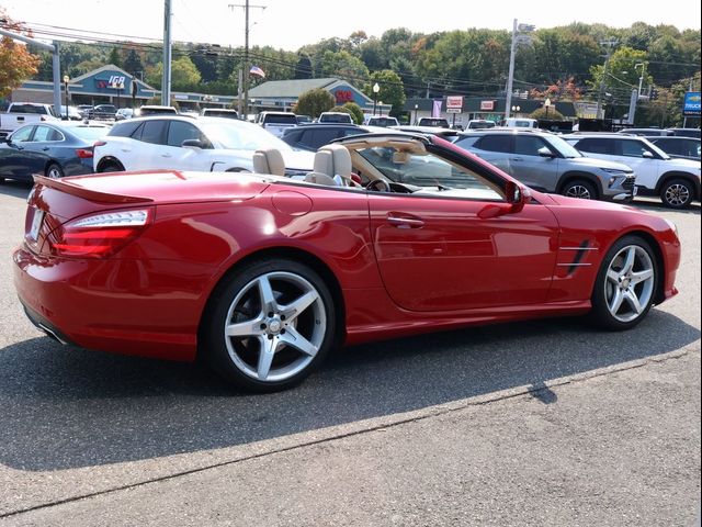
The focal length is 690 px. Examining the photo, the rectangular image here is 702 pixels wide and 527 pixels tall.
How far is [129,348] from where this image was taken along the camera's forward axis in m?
3.42

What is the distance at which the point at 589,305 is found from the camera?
194 inches

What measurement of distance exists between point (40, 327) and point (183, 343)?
0.78 meters

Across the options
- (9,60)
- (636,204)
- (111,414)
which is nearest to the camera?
(111,414)

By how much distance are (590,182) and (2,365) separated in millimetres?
12914

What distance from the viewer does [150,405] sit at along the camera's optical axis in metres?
3.52

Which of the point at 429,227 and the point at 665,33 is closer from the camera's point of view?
the point at 665,33

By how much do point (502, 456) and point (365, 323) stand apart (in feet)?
3.85

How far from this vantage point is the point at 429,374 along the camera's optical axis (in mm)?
4125

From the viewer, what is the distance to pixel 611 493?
2.83m

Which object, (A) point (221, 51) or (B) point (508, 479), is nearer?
(B) point (508, 479)

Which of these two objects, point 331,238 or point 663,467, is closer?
point 663,467

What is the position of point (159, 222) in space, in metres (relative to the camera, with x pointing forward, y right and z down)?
(3.38, -0.94, -0.20)

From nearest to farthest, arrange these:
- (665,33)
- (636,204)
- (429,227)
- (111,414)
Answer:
1. (665,33)
2. (111,414)
3. (429,227)
4. (636,204)

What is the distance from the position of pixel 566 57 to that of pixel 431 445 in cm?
179

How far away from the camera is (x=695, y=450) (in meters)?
3.01

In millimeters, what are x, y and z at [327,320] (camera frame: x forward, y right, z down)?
(3840, -131, 315)

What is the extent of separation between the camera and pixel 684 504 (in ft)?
9.03

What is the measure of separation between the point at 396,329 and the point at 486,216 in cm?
94

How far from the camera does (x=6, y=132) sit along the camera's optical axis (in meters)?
28.7

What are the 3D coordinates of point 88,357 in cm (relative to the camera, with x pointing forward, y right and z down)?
(417, -159, 57)

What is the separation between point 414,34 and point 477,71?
2817 mm

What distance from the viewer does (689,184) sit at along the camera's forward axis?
52.7ft
